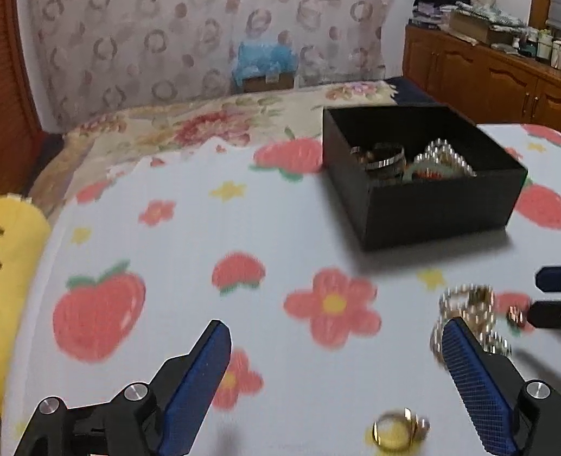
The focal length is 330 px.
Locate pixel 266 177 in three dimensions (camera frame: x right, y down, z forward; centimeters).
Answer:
(-1.3, -4.6, 30.4)

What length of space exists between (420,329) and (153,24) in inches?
81.84

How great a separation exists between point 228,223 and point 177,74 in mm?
1930

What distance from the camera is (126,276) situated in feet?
0.74

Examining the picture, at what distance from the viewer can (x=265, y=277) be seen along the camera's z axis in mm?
215

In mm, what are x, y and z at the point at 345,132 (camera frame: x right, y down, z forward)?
(57, -86, 289)

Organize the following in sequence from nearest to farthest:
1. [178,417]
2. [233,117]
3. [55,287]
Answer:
[178,417] → [55,287] → [233,117]

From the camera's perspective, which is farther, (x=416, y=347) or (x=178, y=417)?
(x=416, y=347)

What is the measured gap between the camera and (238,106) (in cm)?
123.4

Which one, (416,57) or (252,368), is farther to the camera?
(416,57)

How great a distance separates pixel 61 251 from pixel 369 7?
2.19 meters

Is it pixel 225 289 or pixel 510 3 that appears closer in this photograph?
pixel 225 289

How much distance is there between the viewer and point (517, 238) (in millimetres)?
218

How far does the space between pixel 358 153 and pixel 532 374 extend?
0.23 metres

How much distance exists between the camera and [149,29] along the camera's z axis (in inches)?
63.45

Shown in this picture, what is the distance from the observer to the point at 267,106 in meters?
1.22

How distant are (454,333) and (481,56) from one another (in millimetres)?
1837

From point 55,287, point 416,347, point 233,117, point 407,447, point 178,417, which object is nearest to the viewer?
point 178,417

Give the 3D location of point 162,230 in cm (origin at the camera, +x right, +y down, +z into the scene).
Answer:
(-9.6, 0.2, 26.0)

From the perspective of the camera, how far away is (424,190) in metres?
0.19

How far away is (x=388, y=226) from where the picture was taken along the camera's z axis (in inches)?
8.12

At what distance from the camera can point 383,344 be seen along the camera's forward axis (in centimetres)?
16.9
